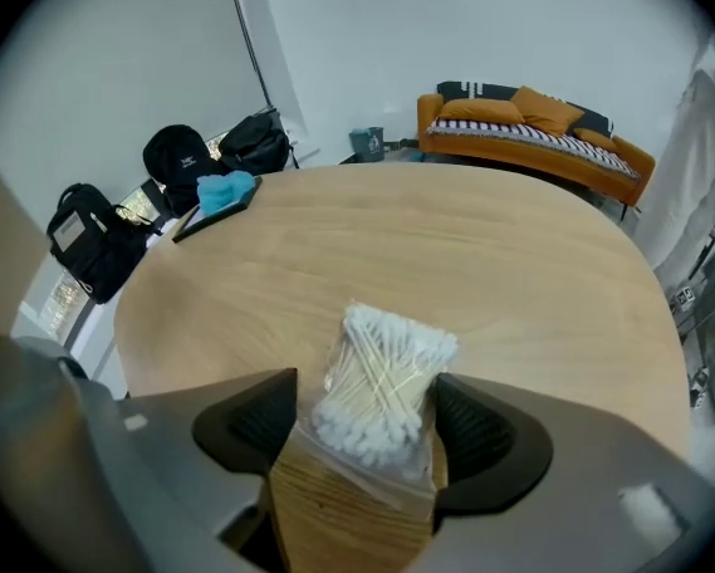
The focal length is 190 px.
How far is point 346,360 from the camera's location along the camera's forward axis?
0.105 meters

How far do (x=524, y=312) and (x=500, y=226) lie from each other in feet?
0.339

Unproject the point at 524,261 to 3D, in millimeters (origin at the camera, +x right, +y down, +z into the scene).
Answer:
(152, -22, 137)

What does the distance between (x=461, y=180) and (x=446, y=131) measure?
1.159 m

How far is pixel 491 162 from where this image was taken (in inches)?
44.06

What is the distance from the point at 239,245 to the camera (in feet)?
0.790

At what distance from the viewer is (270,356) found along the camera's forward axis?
13.4cm

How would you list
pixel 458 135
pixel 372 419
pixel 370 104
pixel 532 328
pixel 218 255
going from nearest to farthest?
pixel 372 419 → pixel 532 328 → pixel 218 255 → pixel 458 135 → pixel 370 104

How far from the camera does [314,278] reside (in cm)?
17.3

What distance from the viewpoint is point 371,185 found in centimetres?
26.6

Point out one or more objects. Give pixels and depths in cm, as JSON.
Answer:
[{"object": "wooden worktop", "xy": [488, 265], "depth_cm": 14.3}]

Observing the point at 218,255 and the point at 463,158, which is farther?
the point at 463,158

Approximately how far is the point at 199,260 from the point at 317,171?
281 mm

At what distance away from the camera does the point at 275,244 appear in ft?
0.724

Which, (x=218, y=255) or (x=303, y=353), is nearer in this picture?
(x=303, y=353)

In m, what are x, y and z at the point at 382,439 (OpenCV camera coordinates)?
(0.010, 0.064, 0.066)

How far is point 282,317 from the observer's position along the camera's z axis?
15.4cm

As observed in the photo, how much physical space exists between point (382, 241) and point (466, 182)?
176 millimetres
